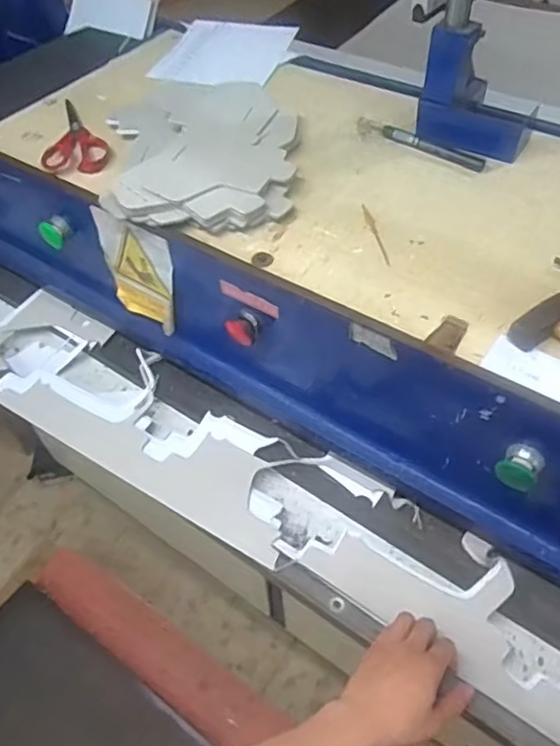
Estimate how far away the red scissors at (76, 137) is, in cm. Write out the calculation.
Edge pixels: (72, 103), (44, 169)
Actual size across the view: about 9.8 cm
Size in pixels = sqrt((72 - 44)^2 + (169 - 103)^2) = 72 px
Focal length: about 600 px
Depth = focal length * actual size / size in pixels = 600 * 9.8 / 72 = 81.7 cm
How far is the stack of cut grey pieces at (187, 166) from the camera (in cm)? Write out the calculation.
Edge pixels: (107, 124), (298, 124)
Actual size across the view: about 24.8 cm
Size in pixels = 298 - 107 = 191 px
Depth = focal length * actual size / size in pixels = 600 * 24.8 / 191 = 77.9 cm
